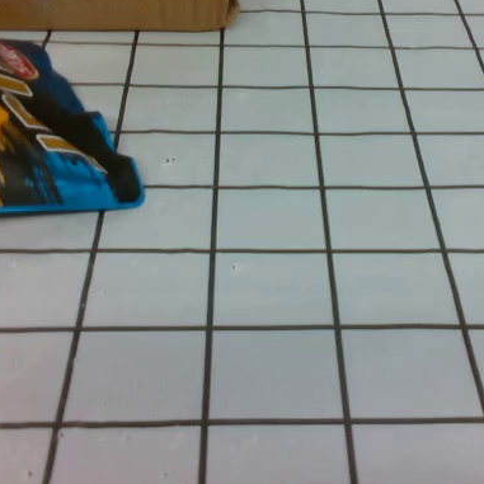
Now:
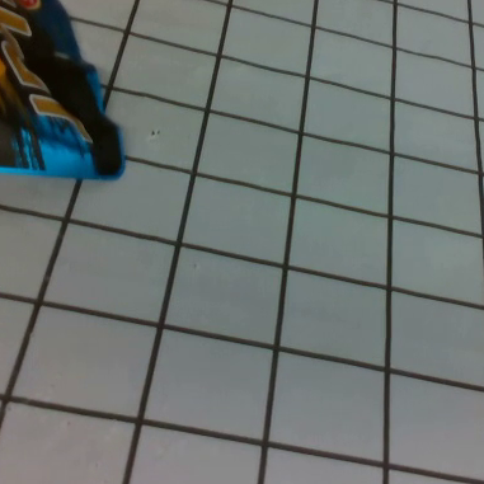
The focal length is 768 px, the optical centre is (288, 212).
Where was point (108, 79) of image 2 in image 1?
[115, 125]
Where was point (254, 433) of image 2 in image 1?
[334, 413]
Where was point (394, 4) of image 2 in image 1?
[382, 14]
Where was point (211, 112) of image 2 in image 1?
[222, 133]
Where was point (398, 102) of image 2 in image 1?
[407, 90]
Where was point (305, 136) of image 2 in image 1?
[321, 136]
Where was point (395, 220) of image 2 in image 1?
[433, 189]
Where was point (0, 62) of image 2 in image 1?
[2, 110]
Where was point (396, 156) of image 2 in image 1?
[419, 135]
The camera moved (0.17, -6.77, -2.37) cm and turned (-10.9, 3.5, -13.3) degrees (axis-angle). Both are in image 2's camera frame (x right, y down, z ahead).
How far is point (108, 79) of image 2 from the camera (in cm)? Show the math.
Match in image 1: (115, 125)
Lens distortion: small
Without the rotation = (115, 125) rotated by (10.9, -3.5, 13.3) degrees = (100, -76)
Shift in y = -76 - 79 = -155 px
Pixels from centre = -76 - 212 = -288 px
Depth = (focal length · move down - pixels from centre · move ahead) / shift = (768 · (-6.77) - (-288) · (-2.37)) / (-155) = (-5199.36 - 682.56) / (-155) = -5881.92 / (-155) = 37.9 cm
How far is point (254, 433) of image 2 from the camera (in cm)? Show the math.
Match in image 1: (334, 413)
Lens distortion: small
Without the rotation = (334, 413) rotated by (10.9, -3.5, 13.3) degrees = (257, 263)
Shift in y = 263 - 433 = -170 px
Pixels from centre = 263 - 212 = 51 px
Depth = (focal length · move down - pixels from centre · move ahead) / shift = (768 · (-6.77) - 51 · (-2.37)) / (-170) = (-5199.36 - (-120.87)) / (-170) = -5078.49 / (-170) = 29.9 cm
